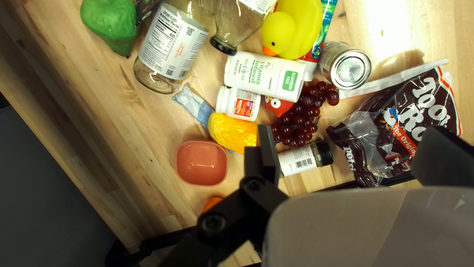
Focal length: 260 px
Width-wise, the pink bowl comes in at 9.5 centimetres.
The distance separating the toothpaste tube at (310, 58) and the pink bowl at (201, 161) is roughly 25.9 centimetres.
